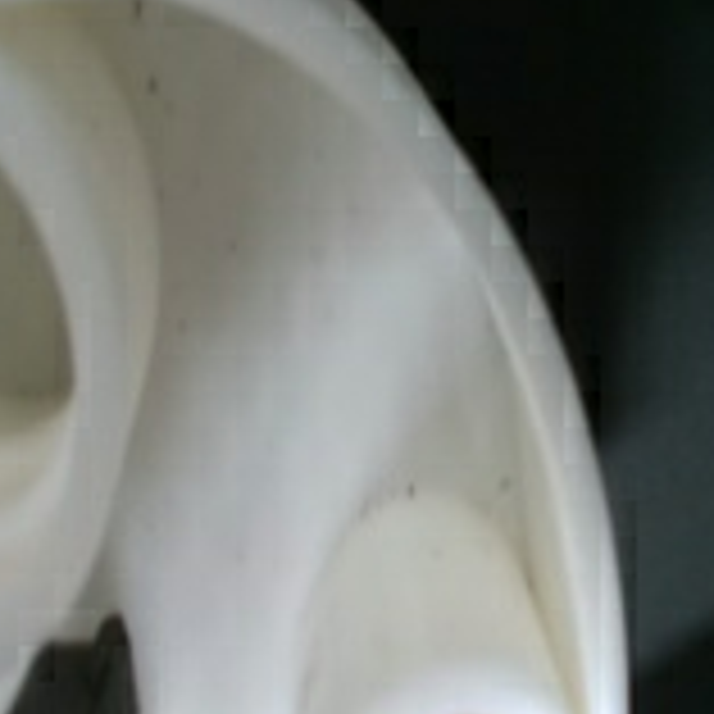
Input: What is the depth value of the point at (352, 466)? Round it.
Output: 0.09 meters
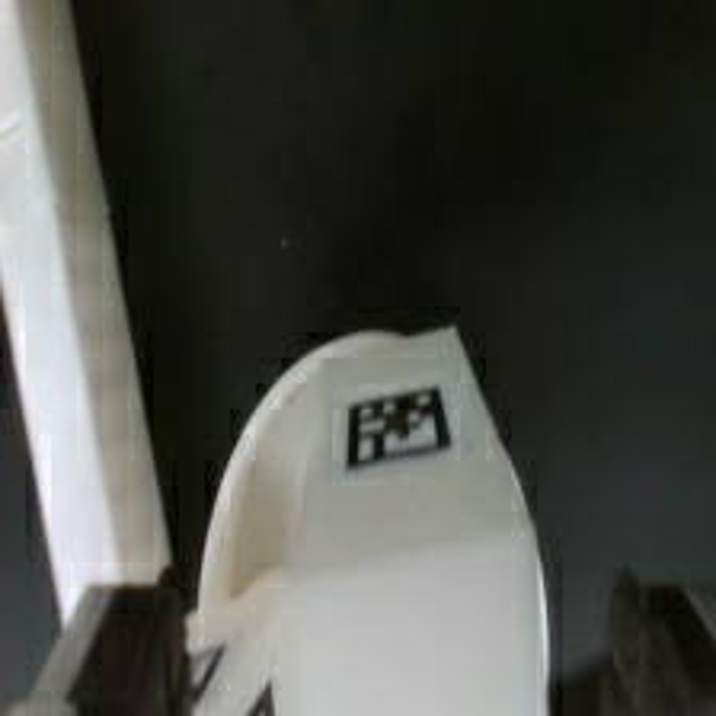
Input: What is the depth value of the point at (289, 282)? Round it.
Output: 0.17 meters
